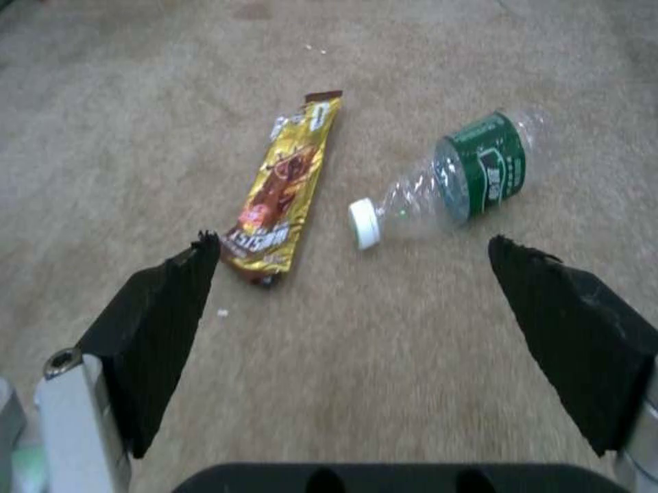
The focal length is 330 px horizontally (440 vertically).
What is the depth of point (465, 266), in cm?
28.7
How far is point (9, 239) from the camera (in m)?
0.36
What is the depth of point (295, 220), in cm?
31.1
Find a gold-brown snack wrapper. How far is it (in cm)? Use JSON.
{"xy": [285, 188], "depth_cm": 35.0}
